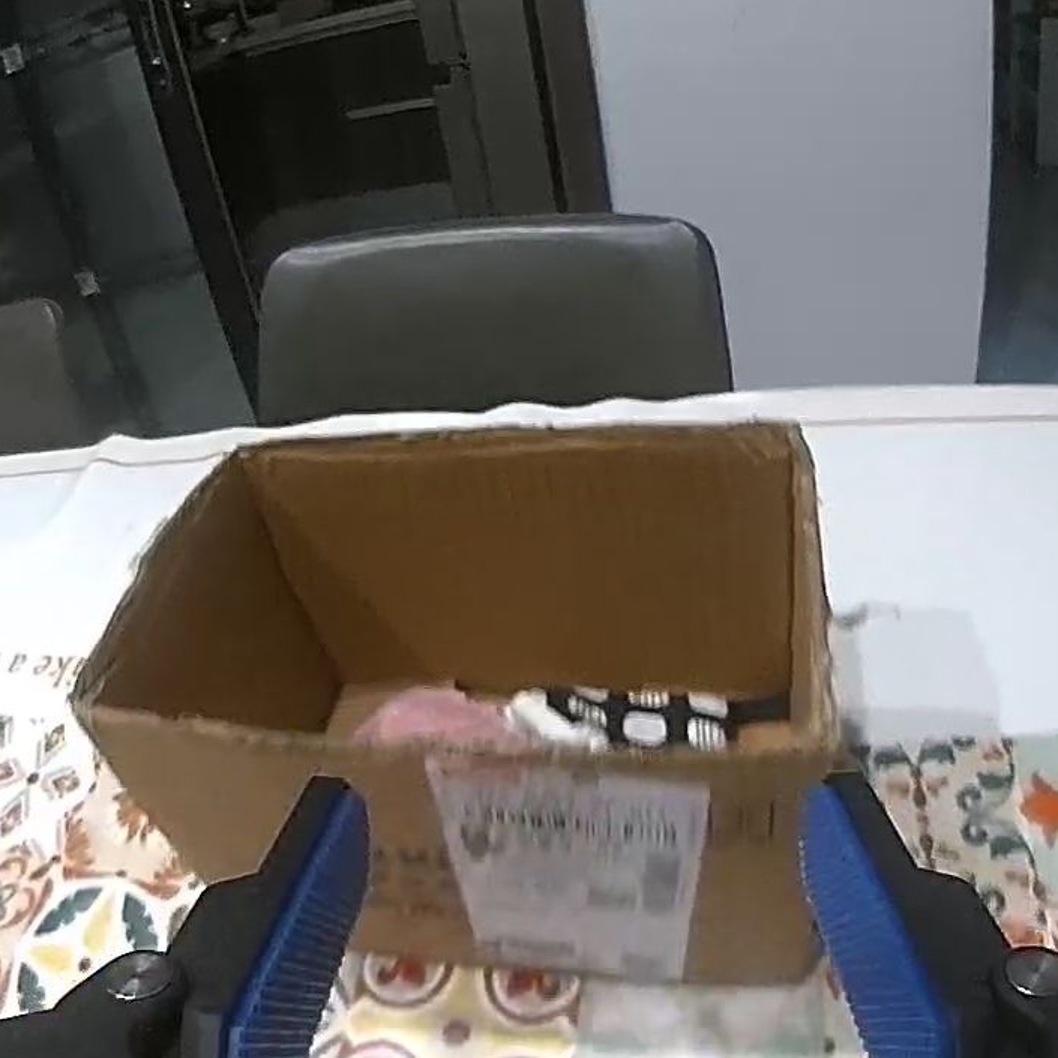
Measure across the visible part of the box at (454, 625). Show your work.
True span ≈ 19.8 cm
Edges: (451, 432), (461, 961)
Span in pixels = √((461 - 451)² + (961 - 432)²) = 529 px
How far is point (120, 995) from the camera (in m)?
0.074
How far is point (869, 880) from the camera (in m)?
0.097
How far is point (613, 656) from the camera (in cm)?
40.1
